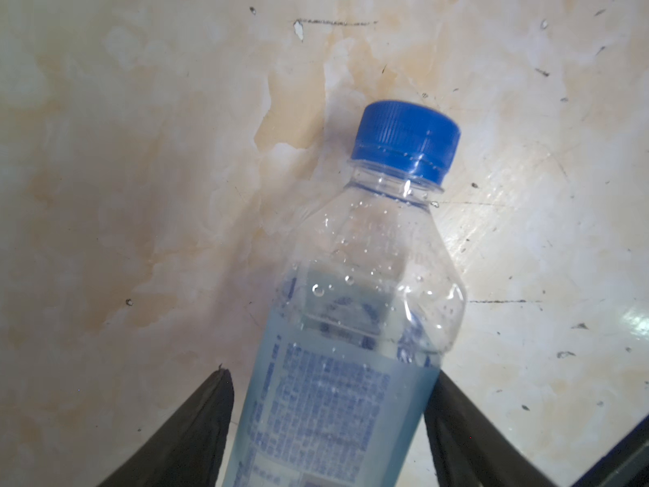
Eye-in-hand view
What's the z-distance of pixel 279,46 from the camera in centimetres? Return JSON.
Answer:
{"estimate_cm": 11.3}
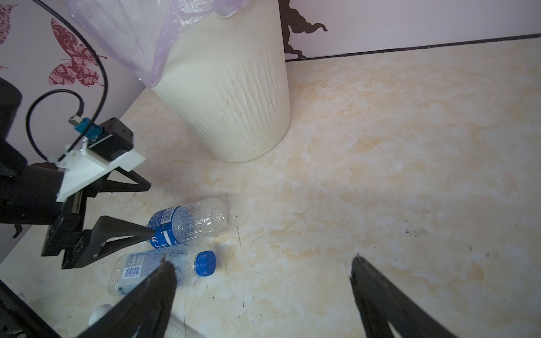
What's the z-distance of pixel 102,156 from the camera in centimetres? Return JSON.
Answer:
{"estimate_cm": 20.1}
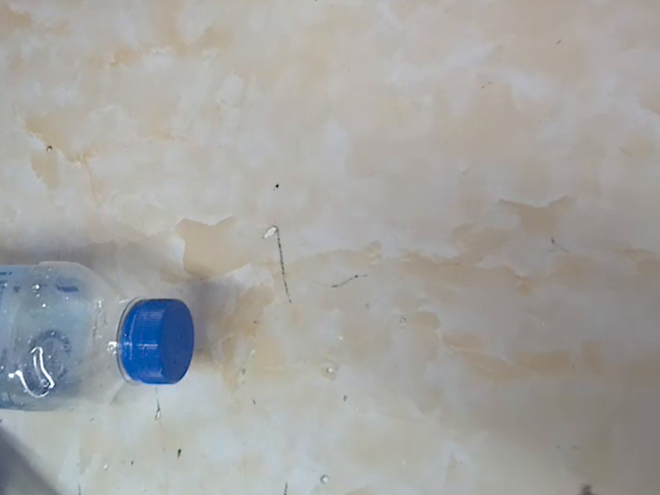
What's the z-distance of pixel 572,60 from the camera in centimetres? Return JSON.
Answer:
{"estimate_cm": 27.6}
